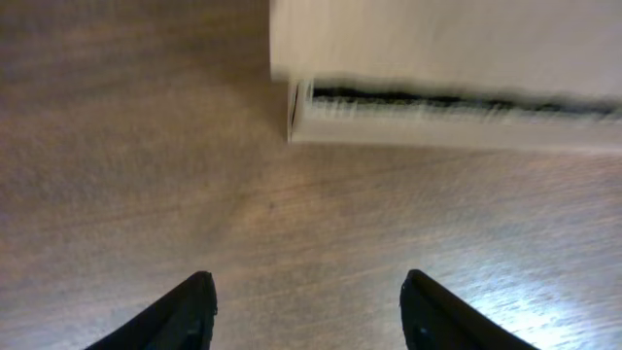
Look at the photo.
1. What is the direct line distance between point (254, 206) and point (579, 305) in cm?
Roughly 17.8cm.
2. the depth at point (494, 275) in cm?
Roughly 16.1cm.
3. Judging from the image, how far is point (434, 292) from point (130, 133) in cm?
Roughly 14.6cm.
